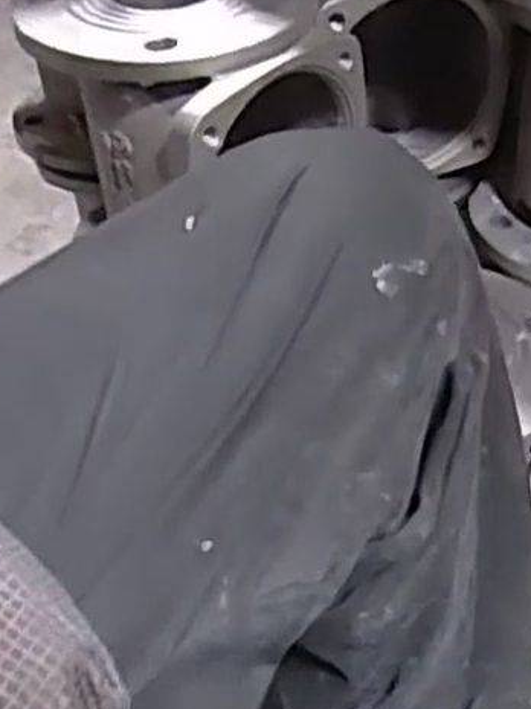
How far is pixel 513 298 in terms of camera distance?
69.7cm

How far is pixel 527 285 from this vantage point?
69.7cm

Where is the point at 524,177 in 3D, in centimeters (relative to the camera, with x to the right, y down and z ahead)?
(19.1, -13.0, 74.2)

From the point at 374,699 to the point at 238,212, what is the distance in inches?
9.15

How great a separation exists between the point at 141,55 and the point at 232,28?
0.182 ft

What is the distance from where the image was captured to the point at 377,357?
1.098 ft

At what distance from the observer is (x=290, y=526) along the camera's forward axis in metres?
0.338

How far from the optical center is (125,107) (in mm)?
614

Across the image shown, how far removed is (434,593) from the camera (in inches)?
15.57

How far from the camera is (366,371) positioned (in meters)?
0.335

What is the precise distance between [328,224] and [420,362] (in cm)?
5.4

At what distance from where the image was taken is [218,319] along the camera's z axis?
33.6 centimetres

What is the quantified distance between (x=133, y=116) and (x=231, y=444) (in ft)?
1.083

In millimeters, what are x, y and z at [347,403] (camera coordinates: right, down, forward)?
(27, 16, 334)

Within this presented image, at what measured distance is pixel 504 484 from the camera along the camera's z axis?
45.8cm

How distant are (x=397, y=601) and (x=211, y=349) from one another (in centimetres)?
12.9

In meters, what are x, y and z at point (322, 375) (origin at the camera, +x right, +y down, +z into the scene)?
(0.019, 0.007, 0.333)

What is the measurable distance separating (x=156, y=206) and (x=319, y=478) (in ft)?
0.345
